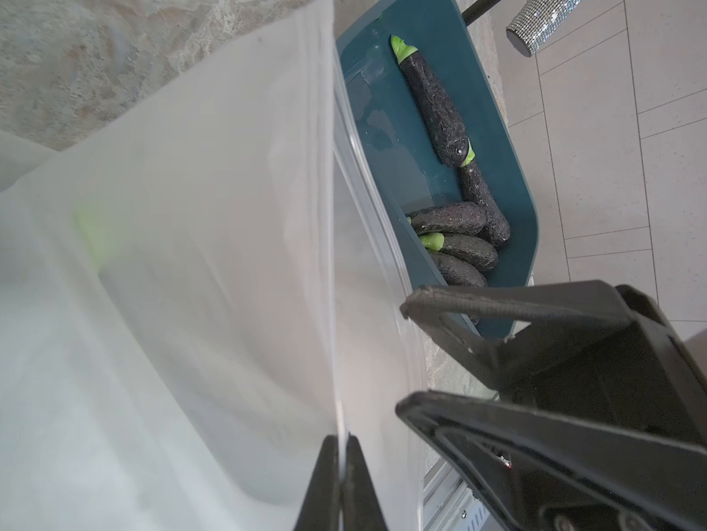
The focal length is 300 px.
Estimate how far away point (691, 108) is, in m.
0.437
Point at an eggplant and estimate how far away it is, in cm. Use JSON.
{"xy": [442, 120], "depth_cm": 35.8}
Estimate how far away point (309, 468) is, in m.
0.192
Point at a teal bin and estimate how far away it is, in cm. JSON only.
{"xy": [416, 183], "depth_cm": 37.1}
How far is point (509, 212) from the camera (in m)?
0.444
